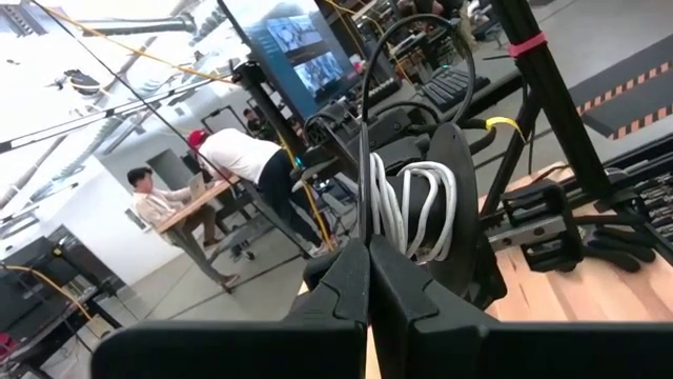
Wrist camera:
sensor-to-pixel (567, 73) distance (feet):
8.9
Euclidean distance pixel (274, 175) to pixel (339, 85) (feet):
4.5
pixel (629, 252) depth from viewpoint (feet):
1.6
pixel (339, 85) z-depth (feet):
4.2
